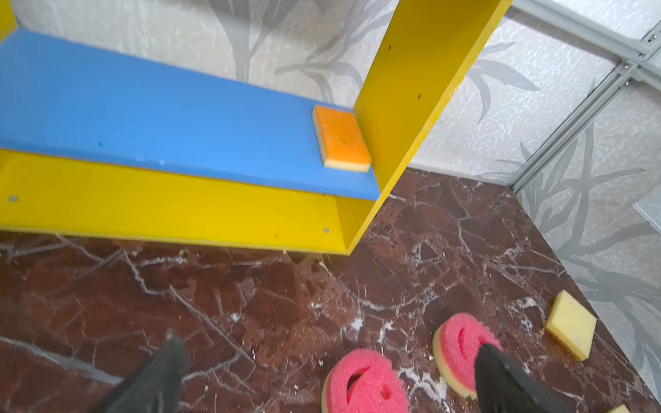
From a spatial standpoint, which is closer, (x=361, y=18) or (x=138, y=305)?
(x=138, y=305)

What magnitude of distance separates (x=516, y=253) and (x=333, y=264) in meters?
0.451

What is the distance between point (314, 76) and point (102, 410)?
620 mm

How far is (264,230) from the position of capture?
0.496 m

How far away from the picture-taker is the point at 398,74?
0.419 m

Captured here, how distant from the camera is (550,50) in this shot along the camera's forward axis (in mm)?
656

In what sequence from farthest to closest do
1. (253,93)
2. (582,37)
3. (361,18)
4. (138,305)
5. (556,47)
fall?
(556,47) → (582,37) → (361,18) → (253,93) → (138,305)

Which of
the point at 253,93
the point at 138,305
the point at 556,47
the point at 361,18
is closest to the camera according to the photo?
the point at 138,305

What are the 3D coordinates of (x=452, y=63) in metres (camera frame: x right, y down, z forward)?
(0.127, -0.140, 0.318)

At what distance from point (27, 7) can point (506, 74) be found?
89.1 centimetres

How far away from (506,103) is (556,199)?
0.967ft

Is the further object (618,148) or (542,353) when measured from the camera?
(618,148)

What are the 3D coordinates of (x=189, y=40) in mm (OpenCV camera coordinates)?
(-251, -275, 531)

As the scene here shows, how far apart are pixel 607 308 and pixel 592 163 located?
12.45 inches

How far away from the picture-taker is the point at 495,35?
2.014 ft

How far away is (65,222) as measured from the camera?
0.399 metres

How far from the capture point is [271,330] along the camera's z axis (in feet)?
1.374

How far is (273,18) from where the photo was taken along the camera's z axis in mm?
529

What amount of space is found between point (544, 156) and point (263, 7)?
31.52 inches

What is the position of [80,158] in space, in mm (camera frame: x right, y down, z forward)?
(-262, -48, 320)

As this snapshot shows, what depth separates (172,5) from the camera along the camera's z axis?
489 mm

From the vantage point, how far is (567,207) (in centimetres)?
81.3

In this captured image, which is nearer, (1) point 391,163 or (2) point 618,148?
(1) point 391,163
